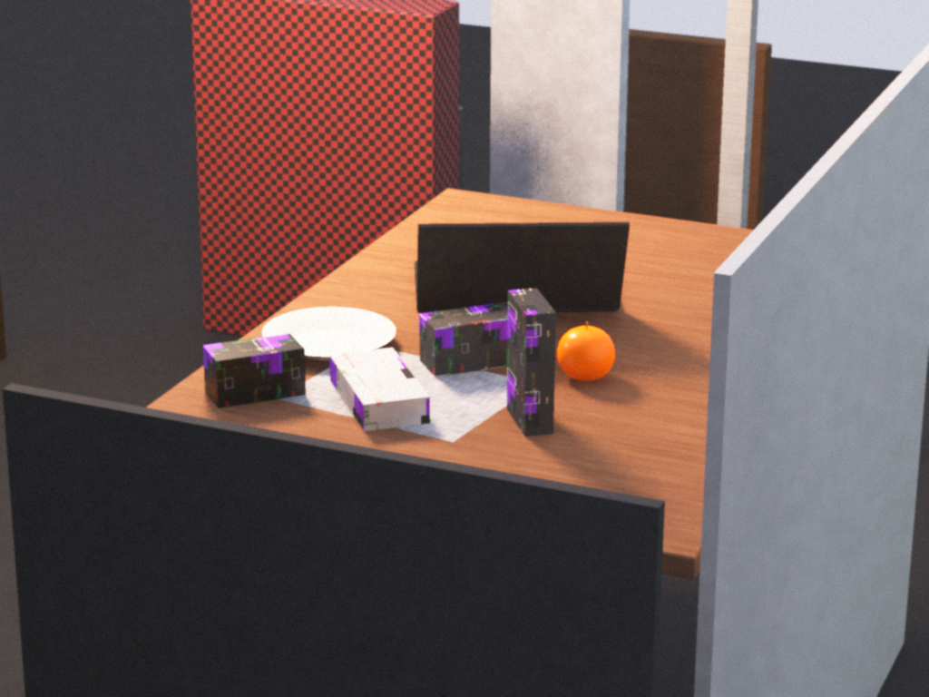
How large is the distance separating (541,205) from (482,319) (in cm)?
72.9

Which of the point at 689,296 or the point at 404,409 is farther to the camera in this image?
the point at 689,296

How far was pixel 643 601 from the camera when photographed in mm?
2609

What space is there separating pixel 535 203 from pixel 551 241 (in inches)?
23.88

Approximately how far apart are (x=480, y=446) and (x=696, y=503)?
0.313 metres

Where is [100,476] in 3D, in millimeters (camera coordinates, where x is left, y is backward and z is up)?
(440, -2847, -155)

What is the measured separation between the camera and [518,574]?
2661mm

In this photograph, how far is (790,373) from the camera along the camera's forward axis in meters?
2.954

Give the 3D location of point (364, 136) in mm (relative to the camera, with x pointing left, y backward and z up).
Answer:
(214, -5039, 453)

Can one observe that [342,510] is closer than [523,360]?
Yes

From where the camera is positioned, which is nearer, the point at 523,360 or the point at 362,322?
the point at 523,360

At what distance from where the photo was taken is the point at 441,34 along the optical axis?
493.4 centimetres

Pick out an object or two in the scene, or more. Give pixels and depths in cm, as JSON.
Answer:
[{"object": "laptop", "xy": [521, 261], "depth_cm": 342.2}, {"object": "plate", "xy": [333, 330], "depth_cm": 342.9}]

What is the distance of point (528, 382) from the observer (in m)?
3.064

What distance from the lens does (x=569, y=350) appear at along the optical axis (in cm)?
323.5

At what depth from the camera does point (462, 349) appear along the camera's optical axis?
10.756 ft

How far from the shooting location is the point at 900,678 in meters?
3.925

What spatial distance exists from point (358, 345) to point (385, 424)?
29.1 cm
